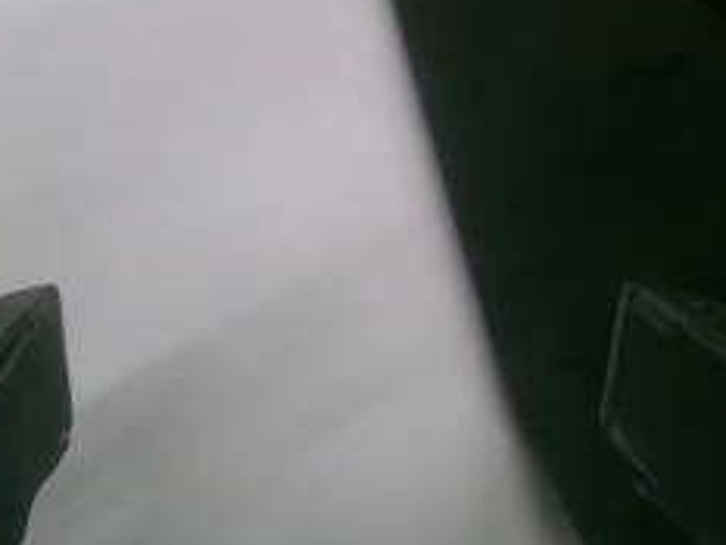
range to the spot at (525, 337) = 0.16 metres
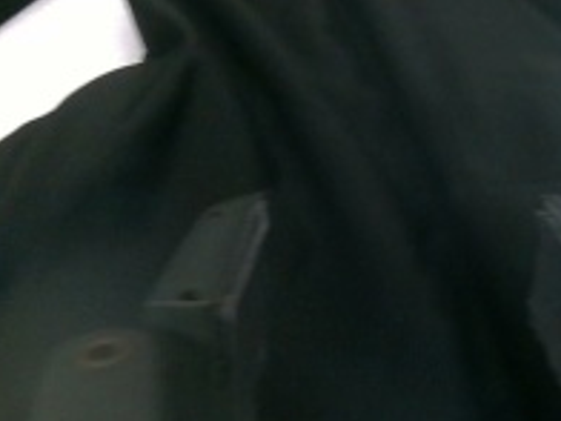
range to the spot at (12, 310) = 0.13 metres
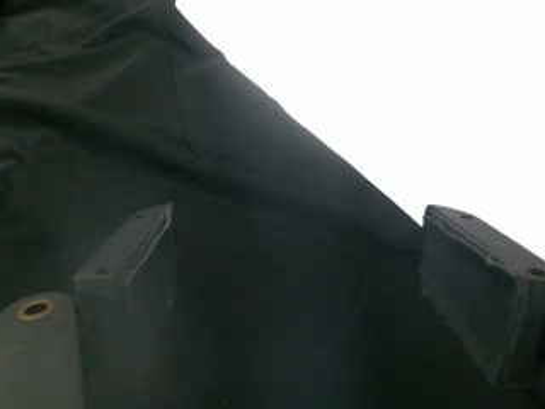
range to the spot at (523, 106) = 0.21 metres
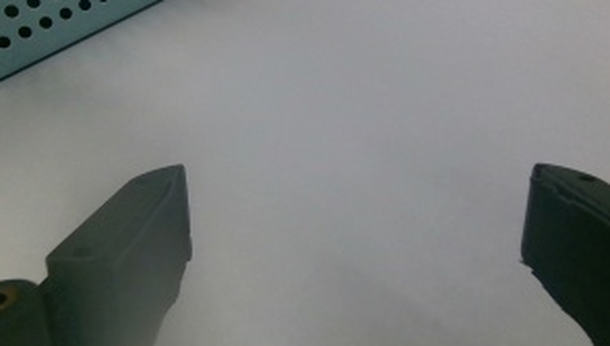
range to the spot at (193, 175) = 0.23 metres
